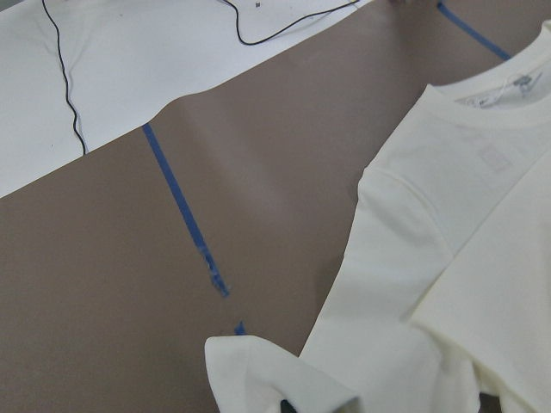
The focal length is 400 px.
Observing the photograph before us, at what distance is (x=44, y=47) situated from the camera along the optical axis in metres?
0.812

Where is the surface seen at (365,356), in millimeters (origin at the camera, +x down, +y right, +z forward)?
(120, 72, 324)

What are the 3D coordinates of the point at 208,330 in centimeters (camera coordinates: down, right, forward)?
(11.0, -6.0, 35.9)

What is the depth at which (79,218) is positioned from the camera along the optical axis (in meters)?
0.449

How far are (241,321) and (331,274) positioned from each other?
9.1cm

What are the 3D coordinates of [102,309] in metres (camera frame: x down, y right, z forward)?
(0.098, -0.169, 0.389)

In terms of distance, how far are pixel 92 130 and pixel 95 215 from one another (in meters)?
0.285

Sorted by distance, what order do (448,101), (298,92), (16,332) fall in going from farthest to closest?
(298,92) → (448,101) → (16,332)

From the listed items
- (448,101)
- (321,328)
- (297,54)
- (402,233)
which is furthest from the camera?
(297,54)

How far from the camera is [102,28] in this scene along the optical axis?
0.814m

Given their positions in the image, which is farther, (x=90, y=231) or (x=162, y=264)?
(x=90, y=231)

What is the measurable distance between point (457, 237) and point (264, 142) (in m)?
0.224

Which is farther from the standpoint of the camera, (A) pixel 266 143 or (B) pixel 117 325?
(A) pixel 266 143

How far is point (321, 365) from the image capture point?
328 millimetres

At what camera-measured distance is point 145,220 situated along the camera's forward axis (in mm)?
432

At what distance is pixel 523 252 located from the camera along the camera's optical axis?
0.337m

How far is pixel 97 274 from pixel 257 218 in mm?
174

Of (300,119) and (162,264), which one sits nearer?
(162,264)

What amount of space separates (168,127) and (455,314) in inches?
14.75

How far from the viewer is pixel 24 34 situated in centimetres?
84.7

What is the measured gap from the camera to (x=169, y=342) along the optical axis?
36.1 centimetres

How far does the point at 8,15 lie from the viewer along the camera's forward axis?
89.4 centimetres

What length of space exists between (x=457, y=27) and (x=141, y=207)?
0.433m
